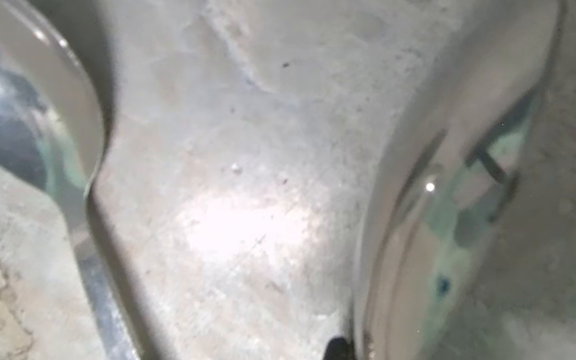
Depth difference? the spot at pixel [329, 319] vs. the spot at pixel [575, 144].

0.029 metres.

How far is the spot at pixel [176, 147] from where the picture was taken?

0.099 metres.

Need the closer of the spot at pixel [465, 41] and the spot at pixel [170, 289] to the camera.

The spot at pixel [465, 41].

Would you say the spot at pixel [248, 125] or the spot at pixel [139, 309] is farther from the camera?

The spot at pixel [139, 309].

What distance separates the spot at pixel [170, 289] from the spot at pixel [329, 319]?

0.034 metres.

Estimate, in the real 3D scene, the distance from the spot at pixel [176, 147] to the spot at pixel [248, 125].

0.015 metres.

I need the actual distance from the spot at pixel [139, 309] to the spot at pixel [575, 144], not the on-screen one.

0.094 metres.

